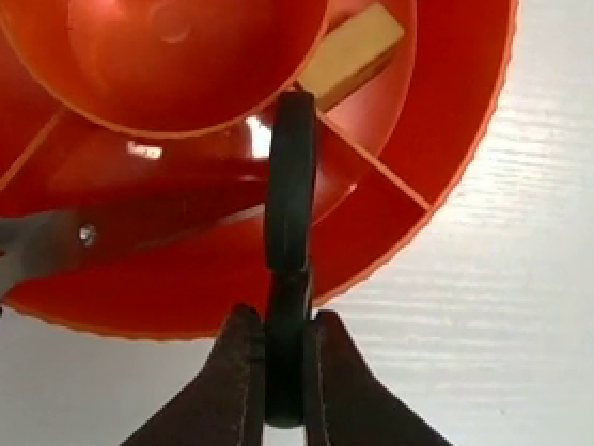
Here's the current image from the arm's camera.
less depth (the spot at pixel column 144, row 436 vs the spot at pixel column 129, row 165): spot at pixel column 144, row 436
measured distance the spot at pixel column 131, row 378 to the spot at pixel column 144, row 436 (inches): 7.3
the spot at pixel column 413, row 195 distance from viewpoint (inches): 7.1
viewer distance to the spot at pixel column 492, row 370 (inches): 11.3
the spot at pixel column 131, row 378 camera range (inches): 10.7
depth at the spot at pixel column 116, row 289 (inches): 7.4
